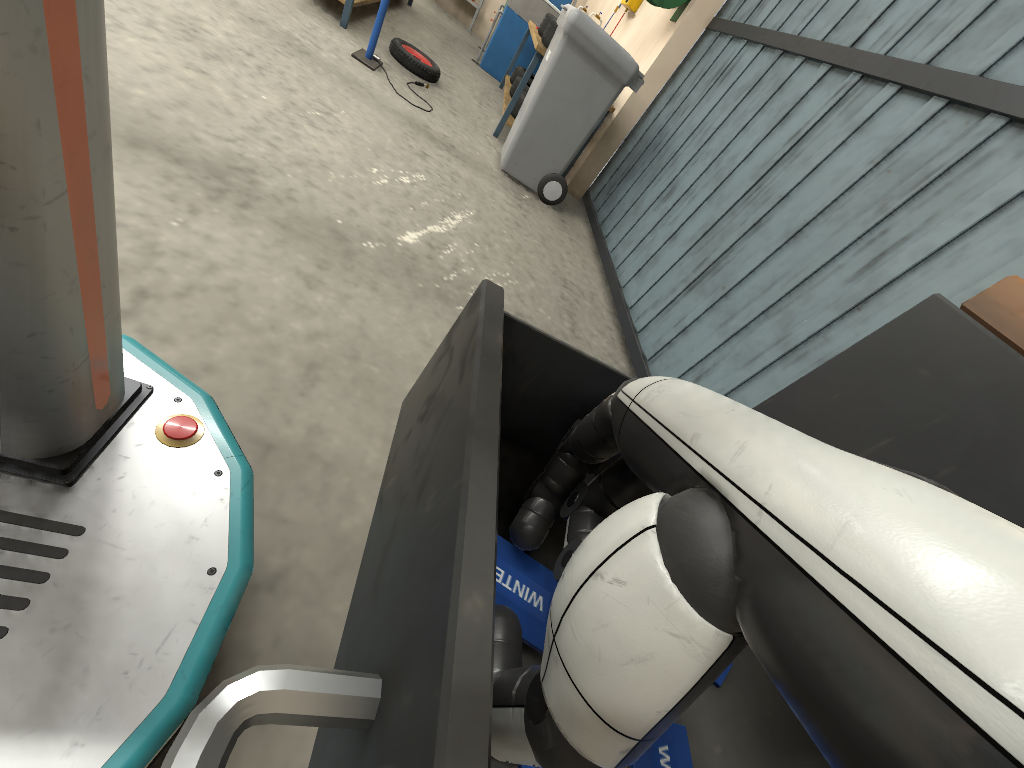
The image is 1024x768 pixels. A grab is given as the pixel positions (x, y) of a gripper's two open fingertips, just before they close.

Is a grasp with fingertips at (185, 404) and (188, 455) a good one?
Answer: Yes

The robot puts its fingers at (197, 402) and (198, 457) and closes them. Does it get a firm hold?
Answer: No

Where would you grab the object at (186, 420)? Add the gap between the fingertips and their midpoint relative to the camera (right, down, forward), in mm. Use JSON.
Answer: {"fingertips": [[179, 458], [183, 401]], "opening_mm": 82, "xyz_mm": [-406, 56, 504]}

